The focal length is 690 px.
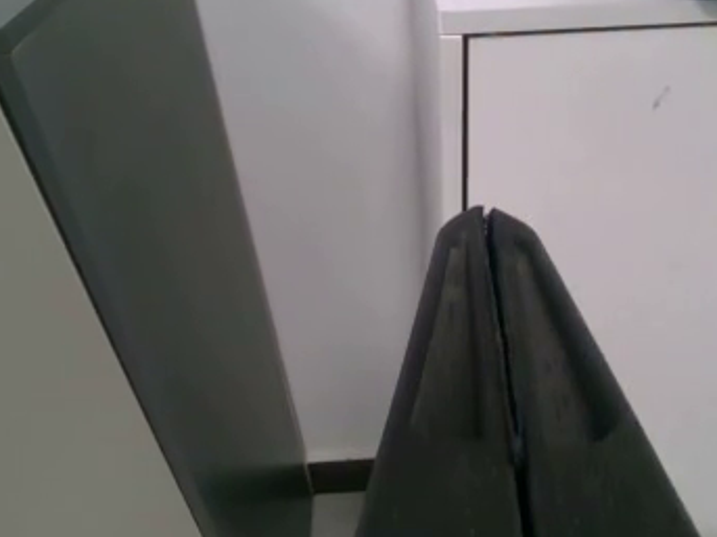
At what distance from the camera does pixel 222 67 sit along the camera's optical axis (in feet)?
1.799

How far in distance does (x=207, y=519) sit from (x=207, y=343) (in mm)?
128

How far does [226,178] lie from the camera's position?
58.6 centimetres

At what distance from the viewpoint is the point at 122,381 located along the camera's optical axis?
0.411 m

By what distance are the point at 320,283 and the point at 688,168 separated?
43.0cm

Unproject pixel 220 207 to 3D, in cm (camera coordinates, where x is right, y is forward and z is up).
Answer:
(-10.9, 56.4, 4.9)

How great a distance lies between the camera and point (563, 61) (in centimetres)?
28.2

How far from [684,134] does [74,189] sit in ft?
0.934

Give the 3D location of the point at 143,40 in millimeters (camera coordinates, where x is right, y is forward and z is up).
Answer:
(-126, 420, 135)

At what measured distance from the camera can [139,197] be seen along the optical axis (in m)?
0.408

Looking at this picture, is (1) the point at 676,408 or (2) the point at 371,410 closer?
(1) the point at 676,408

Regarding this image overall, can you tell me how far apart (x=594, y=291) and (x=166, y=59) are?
308 mm

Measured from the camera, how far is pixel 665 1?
26.7cm

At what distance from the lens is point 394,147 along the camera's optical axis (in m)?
0.584

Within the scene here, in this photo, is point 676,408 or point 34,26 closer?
point 34,26

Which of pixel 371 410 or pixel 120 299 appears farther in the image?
pixel 371 410

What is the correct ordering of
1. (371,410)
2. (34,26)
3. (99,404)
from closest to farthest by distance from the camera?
(34,26), (99,404), (371,410)

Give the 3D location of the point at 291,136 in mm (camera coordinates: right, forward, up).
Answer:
(-54, 583, 110)

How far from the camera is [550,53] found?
280 millimetres

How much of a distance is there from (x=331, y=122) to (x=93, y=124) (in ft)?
0.819

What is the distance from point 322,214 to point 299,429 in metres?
0.328

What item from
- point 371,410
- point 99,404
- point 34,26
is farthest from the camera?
point 371,410

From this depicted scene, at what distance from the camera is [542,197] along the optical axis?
0.325m
